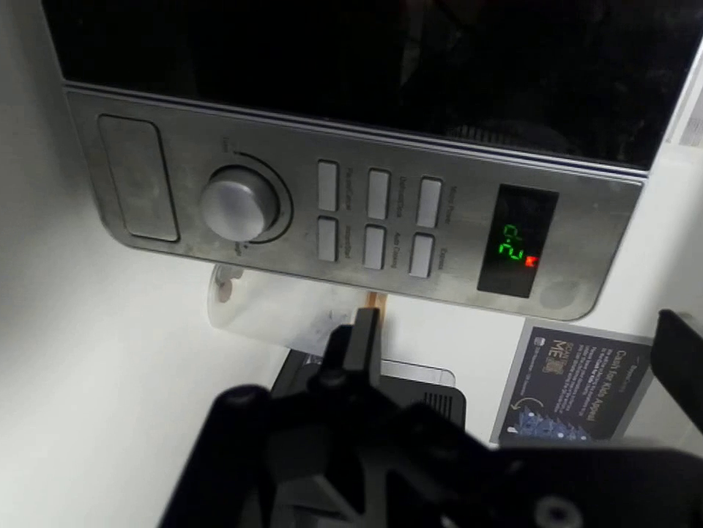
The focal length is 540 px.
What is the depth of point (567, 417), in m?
1.02
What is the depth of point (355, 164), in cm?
22.0
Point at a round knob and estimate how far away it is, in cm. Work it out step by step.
Location: (238, 195)
Edge pixels: (212, 178), (264, 231)
Size in the image = √((264 − 212)² + (231 − 178)²) = 74 px
Actual size ≈ 3.0 cm
Distance = focal length × actual size / size in the image = 540 × 3.0 / 74 = 21.9 cm
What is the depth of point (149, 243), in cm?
26.0
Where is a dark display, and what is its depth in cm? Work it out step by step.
Location: (525, 206)
Edge pixels: (489, 235), (543, 247)
Size in the image = √((543 − 489)² + (247 − 235)²) = 55 px
Actual size ≈ 2.4 cm
Distance = focal length × actual size / size in the image = 540 × 2.4 / 55 = 23.6 cm
